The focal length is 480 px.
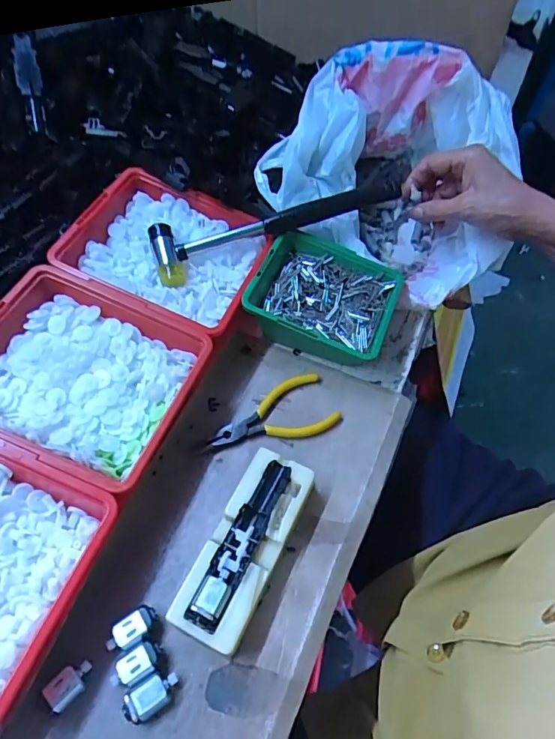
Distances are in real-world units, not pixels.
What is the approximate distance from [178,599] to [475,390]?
1.051 metres

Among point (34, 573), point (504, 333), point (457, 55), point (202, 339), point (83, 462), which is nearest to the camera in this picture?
point (34, 573)

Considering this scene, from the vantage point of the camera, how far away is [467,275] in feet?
1.510

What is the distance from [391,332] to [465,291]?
0.083 metres

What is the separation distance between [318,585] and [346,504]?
64mm

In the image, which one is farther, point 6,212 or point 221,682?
point 6,212

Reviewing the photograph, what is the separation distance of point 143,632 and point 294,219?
0.358m

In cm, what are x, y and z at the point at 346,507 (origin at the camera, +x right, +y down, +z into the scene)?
(5.4, 10.8, 37.1)

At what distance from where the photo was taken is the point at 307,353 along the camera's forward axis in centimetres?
45.1

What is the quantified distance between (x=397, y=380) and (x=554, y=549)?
8.49 inches

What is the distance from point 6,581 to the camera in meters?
0.302

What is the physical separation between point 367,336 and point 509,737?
0.287 meters

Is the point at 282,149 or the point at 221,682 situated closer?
the point at 221,682

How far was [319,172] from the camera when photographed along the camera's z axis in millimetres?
477

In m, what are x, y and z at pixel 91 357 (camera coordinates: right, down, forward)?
(-0.153, -0.010, 0.392)

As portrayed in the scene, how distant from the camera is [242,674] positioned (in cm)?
31.3

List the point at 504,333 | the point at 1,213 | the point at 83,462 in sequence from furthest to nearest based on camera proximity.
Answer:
the point at 504,333 > the point at 1,213 > the point at 83,462

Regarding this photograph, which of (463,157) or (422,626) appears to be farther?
(463,157)

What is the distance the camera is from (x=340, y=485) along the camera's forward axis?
0.381m

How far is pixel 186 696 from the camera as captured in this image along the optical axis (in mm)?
306

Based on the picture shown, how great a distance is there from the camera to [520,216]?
0.416 m

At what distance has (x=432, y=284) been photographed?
1.558 feet

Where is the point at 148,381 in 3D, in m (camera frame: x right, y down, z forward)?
(-0.108, 0.010, 0.396)
